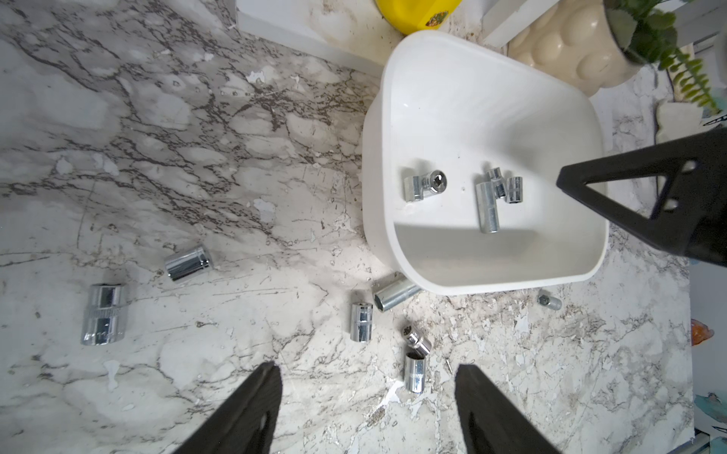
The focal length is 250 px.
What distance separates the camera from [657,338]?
0.425 metres

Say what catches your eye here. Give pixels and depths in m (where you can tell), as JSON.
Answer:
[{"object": "small socket", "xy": [414, 372], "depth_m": 0.213}, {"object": "cream plant pot", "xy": [571, 43], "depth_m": 0.219}, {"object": "white storage box", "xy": [376, 118]}]

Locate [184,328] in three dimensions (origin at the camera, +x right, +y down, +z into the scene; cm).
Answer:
(-11.5, 5.8, 16.1)

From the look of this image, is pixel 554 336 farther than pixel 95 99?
Yes

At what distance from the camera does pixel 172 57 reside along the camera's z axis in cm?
16.4

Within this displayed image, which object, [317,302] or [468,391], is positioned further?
[317,302]

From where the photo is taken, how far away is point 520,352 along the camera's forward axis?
0.941 feet

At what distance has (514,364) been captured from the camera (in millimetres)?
282

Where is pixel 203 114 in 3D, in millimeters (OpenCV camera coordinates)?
(-109, -73, 170)

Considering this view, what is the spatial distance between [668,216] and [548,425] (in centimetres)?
27.9

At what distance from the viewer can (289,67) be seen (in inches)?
7.62

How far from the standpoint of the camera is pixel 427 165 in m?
0.239

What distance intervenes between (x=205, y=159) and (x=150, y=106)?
4.1cm

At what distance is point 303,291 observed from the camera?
7.55 inches

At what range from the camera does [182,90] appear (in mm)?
166

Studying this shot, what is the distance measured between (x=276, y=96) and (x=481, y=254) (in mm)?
229

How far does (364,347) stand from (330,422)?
57 mm

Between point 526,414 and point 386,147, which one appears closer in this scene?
point 386,147
